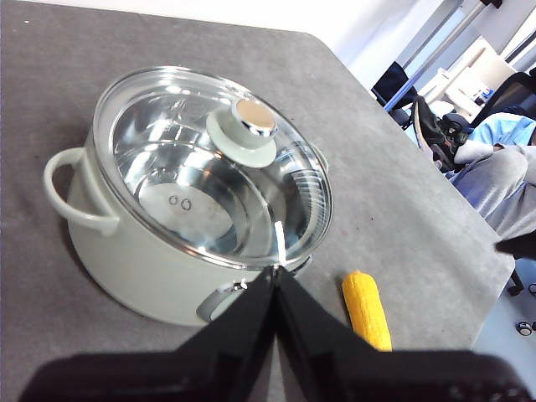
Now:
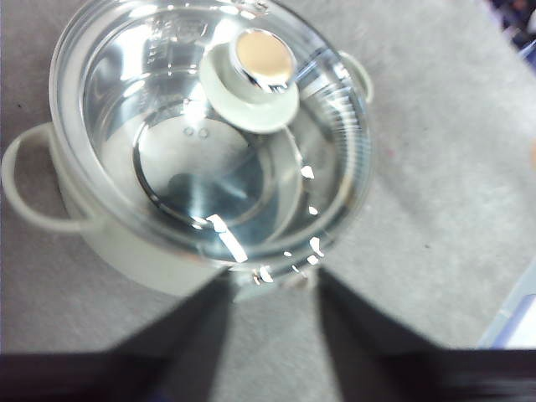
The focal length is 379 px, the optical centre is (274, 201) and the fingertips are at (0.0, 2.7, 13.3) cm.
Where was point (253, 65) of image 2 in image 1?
[248, 118]
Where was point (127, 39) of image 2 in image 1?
[151, 108]
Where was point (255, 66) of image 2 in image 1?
[249, 119]
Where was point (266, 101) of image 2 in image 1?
[254, 145]
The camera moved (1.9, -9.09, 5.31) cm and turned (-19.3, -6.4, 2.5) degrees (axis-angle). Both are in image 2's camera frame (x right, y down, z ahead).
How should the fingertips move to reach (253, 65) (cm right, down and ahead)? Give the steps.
Match in image 1: (248, 118)
Lens distortion: small
With the camera's turn undone = (248, 118) rotated by (19.3, 6.4, -2.5) degrees = (283, -32)
Disparity in y = -32 - 65 = -97 px
Pixels from centre = -32 - 201 = -233 px
Depth = (focal length * move down - pixels from centre * move ahead) / disparity = (379 * (-9.09) - (-233) * 5.31) / (-97) = (-3445.11 - (-1237.23)) / (-97) = -2207.88 / (-97) = 22.8 cm
Right of the camera = (x - centre x) * depth / focal length = (253 - 274) * 22.8 / 379 = -1.3 cm
Down from the camera = (y - centre y) * depth / focal length = (65 - 201) * 22.8 / 379 = -8.2 cm
Offset = (right, down, depth) - fingertips = (-1.3, -8.2, 22.8) - (0.0, 2.7, 13.3) = (-1.3, -10.9, 9.5) cm
Is that point where the fingertips would close? no
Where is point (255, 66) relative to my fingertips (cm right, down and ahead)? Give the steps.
Match in image 1: (249, 119)
Lens distortion: small
With the camera's turn undone = (249, 119) rotated by (19.3, 6.4, -2.5) degrees = (284, -31)
Disparity in y = -31 - 66 = -97 px
Pixels from centre = -31 - 201 = -232 px
Depth = (focal length * move down - pixels from centre * move ahead) / disparity = (379 * (-9.09) - (-232) * 5.31) / (-97) = (-3445.11 - (-1231.92)) / (-97) = -2213.19 / (-97) = 22.8 cm
Right of the camera = (x - centre x) * depth / focal length = (255 - 274) * 22.8 / 379 = -1.1 cm
Down from the camera = (y - centre y) * depth / focal length = (66 - 201) * 22.8 / 379 = -8.1 cm
Offset = (right, down, depth) - fingertips = (-1.1, -8.1, 22.8) - (0.0, 2.7, 13.3) = (-1.1, -10.8, 9.5) cm
Is that point where the fingertips would close? no
